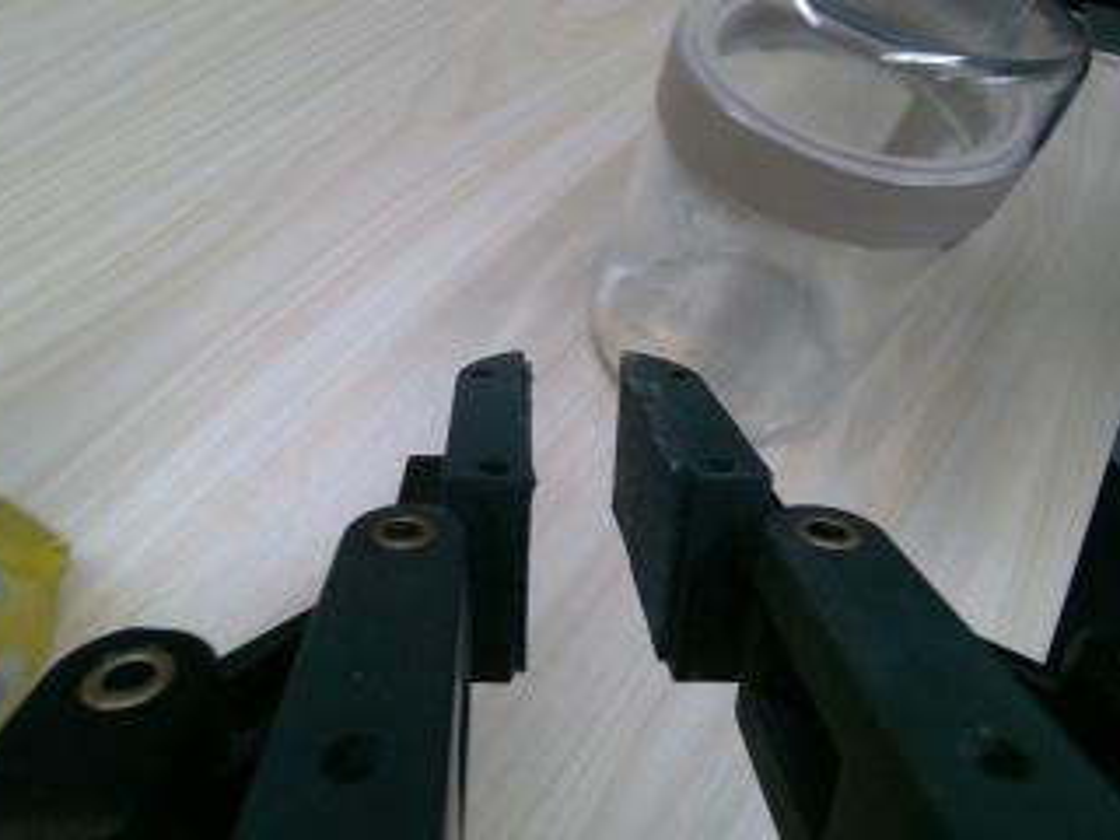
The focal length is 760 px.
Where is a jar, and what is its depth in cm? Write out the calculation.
Position in the image: (859, 113)
Endpoints: (659, 89), (949, 245)
Size in the image = √((949 − 659)² + (245 − 89)²) = 329 px
True size ≈ 7.3 cm
Distance from the camera = focal length × true size ÷ size in the image = 760 × 7.3 ÷ 329 = 16.9 cm
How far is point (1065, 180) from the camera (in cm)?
31.1
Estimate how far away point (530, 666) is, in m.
0.178
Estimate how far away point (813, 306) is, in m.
0.192
